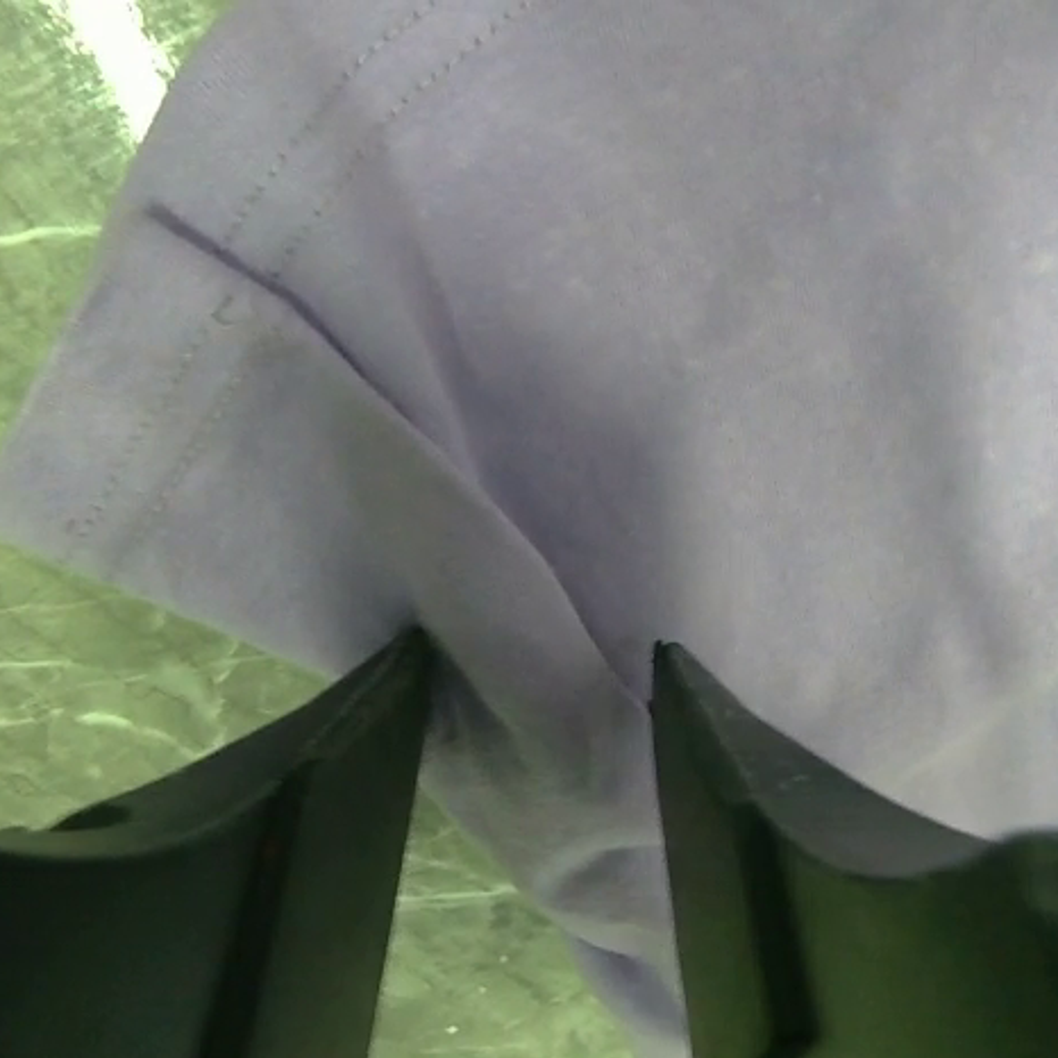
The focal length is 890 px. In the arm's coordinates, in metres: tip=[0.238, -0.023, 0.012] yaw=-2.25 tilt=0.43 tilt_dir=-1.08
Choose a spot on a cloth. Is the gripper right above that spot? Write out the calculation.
Cloth: at (838, 346)
Where the gripper would land: (535, 656)
Offset right in the image: about 0.047 m
Offset up in the image: about 0.051 m
Image right, in the arm's axes = (cos(yaw), sin(yaw)) = (cos(-2.25), sin(-2.25)) = (-0.628, -0.778)
Image up, in the arm's axes = (-sin(yaw), cos(yaw)) = (0.778, -0.628)
Move = offset right * image right + offset up * image up = 0.047 * (-0.628, -0.778) + 0.051 * (0.778, -0.628) = (0.010, -0.069) m
New position = tip + move = (0.238, -0.023) + (0.010, -0.069) = (0.248, -0.092) m
Length of the move = sqrt(0.010^2 + (-0.069)^2) = 0.070 m
Lined up (within 0.02 m)? 0.070 >= 0.02, so no
